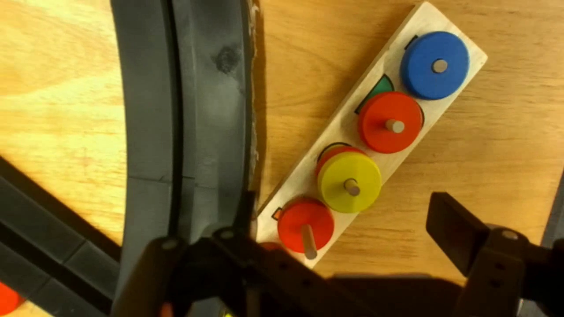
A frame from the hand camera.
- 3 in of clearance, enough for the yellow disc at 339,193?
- Yes
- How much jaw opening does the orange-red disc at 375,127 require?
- 1.4 in
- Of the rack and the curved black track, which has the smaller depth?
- The curved black track
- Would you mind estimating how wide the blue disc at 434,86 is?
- 1.4 in
